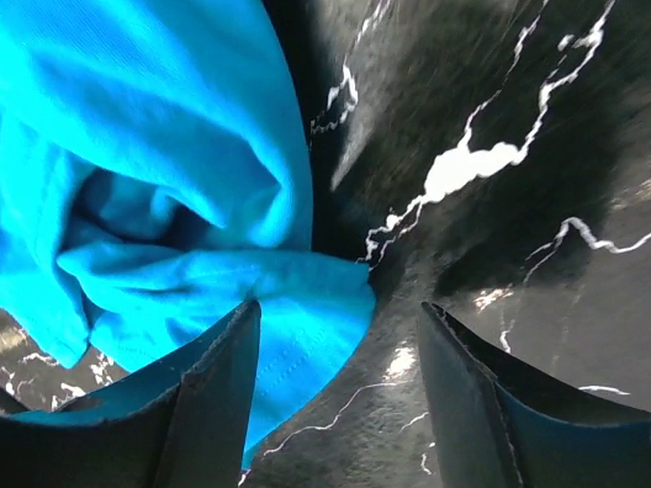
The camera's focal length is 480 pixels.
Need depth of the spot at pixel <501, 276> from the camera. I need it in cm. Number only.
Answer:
14.0
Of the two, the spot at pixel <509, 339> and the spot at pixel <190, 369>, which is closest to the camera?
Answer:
spot at pixel <190, 369>
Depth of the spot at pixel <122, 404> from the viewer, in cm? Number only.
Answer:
7.4
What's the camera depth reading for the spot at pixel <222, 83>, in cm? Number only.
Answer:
11.0
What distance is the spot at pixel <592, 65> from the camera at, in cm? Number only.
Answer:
10.4
